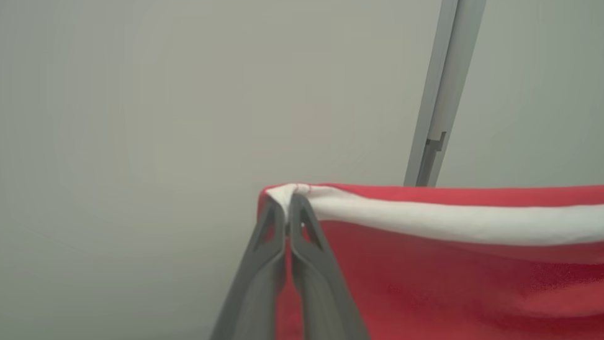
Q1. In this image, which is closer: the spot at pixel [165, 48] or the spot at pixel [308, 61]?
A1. The spot at pixel [165, 48]

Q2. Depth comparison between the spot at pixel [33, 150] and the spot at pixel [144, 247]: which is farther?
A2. The spot at pixel [144, 247]

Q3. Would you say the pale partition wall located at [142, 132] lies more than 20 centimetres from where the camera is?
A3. Yep

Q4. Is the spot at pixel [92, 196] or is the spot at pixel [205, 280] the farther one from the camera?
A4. The spot at pixel [205, 280]

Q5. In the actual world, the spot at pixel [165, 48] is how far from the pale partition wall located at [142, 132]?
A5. Approx. 9.2 centimetres

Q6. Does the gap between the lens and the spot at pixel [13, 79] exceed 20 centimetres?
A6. Yep

